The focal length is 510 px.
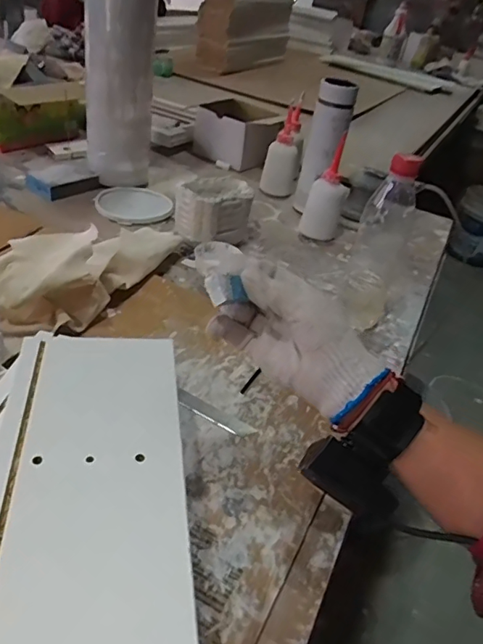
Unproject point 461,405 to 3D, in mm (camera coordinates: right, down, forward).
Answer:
(783, 295, 1831)

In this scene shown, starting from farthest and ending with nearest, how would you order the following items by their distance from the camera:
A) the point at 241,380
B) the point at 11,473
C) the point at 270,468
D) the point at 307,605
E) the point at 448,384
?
the point at 448,384, the point at 241,380, the point at 270,468, the point at 307,605, the point at 11,473

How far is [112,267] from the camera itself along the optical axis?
23.91 inches

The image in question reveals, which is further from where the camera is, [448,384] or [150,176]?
[448,384]

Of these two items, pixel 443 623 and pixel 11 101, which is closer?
pixel 11 101

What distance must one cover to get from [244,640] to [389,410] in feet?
0.614

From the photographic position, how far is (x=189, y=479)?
0.445 metres

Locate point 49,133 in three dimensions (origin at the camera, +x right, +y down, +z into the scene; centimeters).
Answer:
(-36.9, -36.3, 99.0)

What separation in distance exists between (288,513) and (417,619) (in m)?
0.932

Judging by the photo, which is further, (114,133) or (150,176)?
(150,176)

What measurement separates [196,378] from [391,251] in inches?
18.69

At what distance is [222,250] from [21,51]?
0.673 metres

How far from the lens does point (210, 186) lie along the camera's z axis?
2.603 ft

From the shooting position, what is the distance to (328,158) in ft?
2.917

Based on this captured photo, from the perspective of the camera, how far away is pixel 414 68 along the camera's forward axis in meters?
2.421

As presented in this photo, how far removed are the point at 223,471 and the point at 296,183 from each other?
68.4cm

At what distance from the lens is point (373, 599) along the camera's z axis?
3.797 feet

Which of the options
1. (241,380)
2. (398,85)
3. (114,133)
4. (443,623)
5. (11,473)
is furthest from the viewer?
(398,85)

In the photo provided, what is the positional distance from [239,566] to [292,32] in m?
2.282

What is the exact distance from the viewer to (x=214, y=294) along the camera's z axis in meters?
0.389

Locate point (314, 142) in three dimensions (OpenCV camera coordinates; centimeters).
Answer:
(12.8, -31.5, 90.3)

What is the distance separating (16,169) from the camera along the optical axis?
2.941 feet

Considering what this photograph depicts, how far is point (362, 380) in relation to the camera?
1.235 feet
